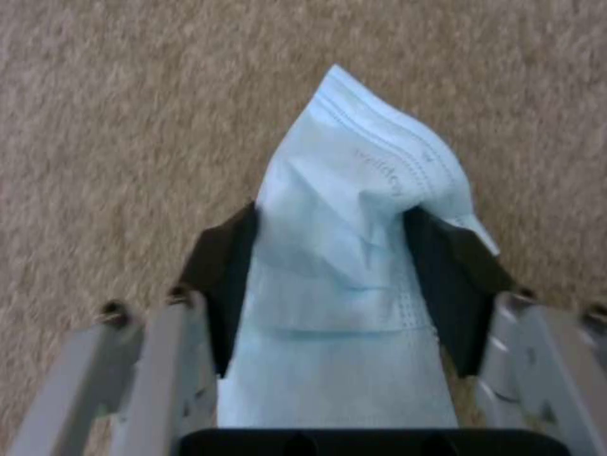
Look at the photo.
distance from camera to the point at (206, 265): 9 centimetres.
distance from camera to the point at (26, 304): 15 centimetres.
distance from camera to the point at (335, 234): 12 centimetres.
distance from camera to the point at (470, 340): 9 centimetres.
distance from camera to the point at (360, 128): 13 centimetres.
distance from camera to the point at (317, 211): 13 centimetres.
